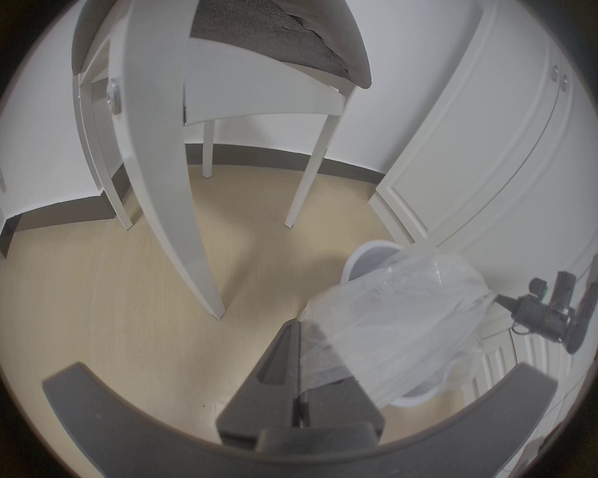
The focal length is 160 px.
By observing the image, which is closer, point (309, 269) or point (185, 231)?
point (185, 231)

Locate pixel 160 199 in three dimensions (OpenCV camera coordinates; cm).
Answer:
(-7.1, -2.1, 6.5)

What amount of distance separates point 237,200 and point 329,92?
17.22 inches

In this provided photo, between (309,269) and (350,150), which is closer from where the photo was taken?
(309,269)

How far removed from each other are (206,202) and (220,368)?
0.460 meters

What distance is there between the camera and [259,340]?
0.990ft

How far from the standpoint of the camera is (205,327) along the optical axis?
11.00 inches

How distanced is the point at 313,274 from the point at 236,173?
1.632ft

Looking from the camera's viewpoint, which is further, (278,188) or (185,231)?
(278,188)

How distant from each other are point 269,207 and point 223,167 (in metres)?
0.285

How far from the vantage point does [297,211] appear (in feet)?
1.536

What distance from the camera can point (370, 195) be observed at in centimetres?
88.5

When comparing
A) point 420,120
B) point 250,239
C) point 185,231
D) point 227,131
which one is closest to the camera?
point 185,231

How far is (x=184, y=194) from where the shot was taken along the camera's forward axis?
0.263 ft

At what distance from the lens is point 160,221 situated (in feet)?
0.238

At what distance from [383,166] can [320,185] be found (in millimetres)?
509

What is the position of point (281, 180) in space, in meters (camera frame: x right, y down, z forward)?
(-0.076, -0.256, 0.675)

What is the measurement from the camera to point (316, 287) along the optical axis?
1.392 feet

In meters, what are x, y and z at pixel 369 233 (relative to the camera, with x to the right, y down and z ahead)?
(0.302, -0.023, 0.656)

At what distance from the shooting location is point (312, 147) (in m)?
0.691

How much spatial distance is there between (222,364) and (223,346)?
38 millimetres

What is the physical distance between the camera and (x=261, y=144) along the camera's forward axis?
2.000ft

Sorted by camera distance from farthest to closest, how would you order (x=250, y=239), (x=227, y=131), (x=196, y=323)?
1. (x=227, y=131)
2. (x=250, y=239)
3. (x=196, y=323)
